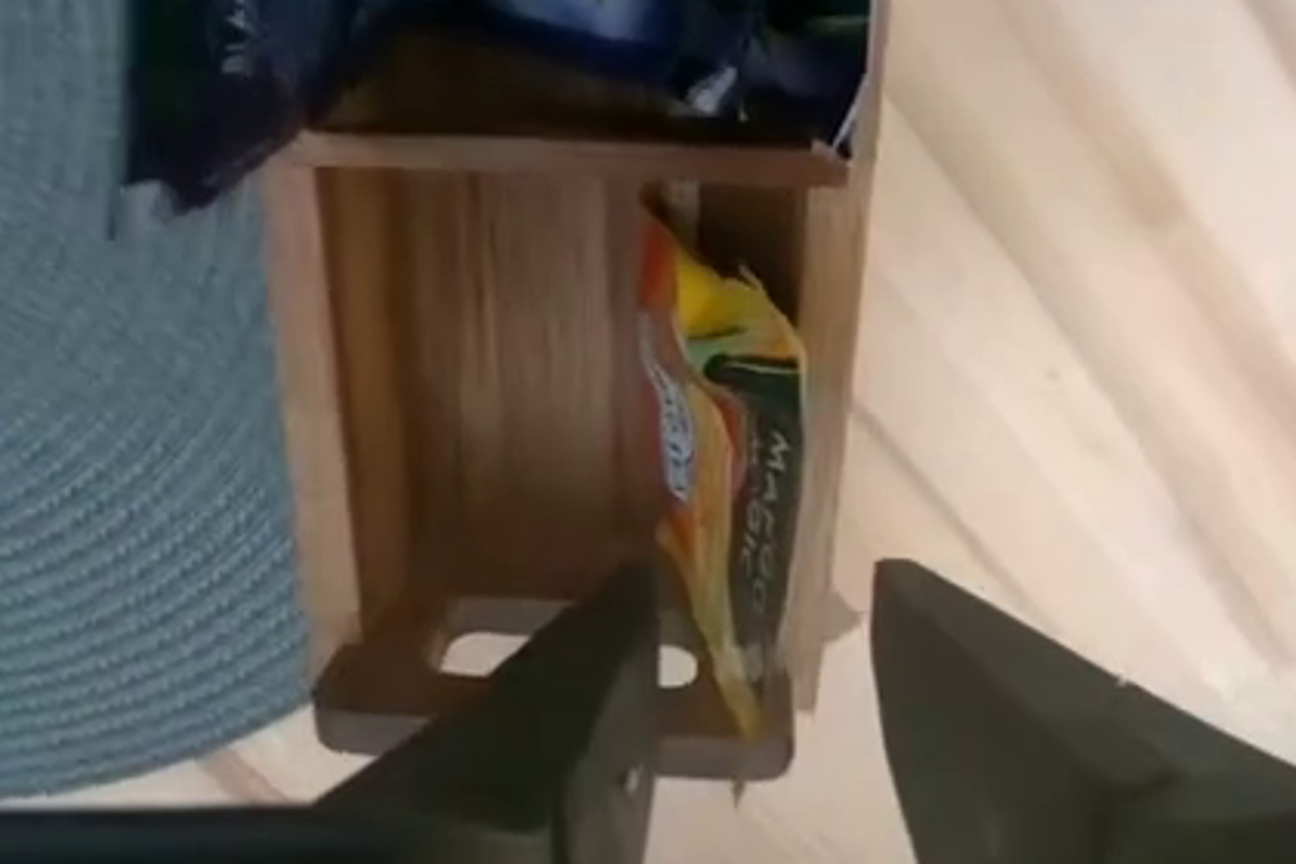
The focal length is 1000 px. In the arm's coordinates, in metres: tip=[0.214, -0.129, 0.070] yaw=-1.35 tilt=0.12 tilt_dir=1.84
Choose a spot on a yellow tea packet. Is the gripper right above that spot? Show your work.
Yellow tea packet: pixel (720, 458)
Spot straight below the gripper: (780, 515)
Error right in the image ≈ -0.009 m
Error up in the image ≈ 0.007 m
Image right, in the arm's axes = (cos(yaw), sin(yaw)) = (cos(-1.35), sin(-1.35)) = (0.219, -0.976)
Image up, in the arm's axes = (-sin(yaw), cos(yaw)) = (0.976, 0.219)
Move = error right * image right + error up * image up = -0.009 * (0.219, -0.976) + 0.007 * (0.976, 0.219) = (0.005, 0.010) m
Target = tip + move = (0.214, -0.129) + (0.005, 0.010) = (0.219, -0.119) m
Distance to move = sqrt(0.005^2 + 0.010^2) = 0.011 m
Lined up (within 0.02 m)? 0.011 < 0.02, so yes
